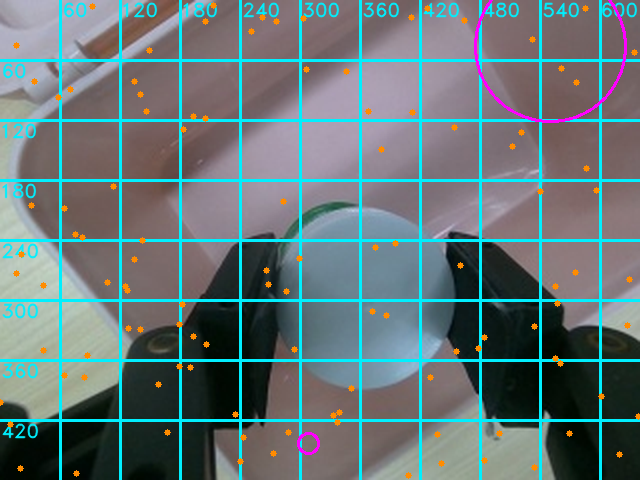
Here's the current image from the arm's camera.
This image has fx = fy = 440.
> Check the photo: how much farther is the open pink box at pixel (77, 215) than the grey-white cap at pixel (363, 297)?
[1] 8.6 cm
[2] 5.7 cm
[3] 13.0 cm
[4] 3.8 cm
2
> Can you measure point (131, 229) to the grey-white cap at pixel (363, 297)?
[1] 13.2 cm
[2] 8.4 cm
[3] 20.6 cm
1
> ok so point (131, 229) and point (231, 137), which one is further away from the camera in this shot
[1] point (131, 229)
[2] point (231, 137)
2
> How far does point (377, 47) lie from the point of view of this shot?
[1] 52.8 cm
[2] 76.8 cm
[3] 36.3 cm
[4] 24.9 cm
4
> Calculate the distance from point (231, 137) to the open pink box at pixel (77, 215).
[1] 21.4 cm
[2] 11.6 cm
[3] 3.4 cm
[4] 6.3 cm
2
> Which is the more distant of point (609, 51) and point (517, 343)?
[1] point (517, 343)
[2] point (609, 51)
2
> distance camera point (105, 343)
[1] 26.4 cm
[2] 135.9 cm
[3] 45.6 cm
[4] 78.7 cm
1
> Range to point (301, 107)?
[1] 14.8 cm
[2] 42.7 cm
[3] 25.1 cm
3
